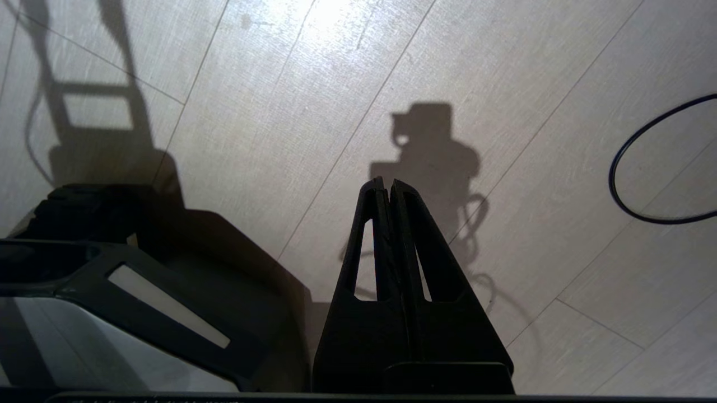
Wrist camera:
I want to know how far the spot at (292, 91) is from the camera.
The z-distance from the camera to the spot at (292, 91) is 44.4 cm.
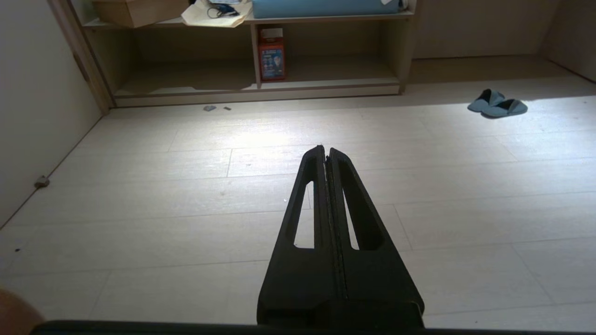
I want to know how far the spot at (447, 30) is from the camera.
The z-distance from the camera to the spot at (447, 30) is 201.3 cm.
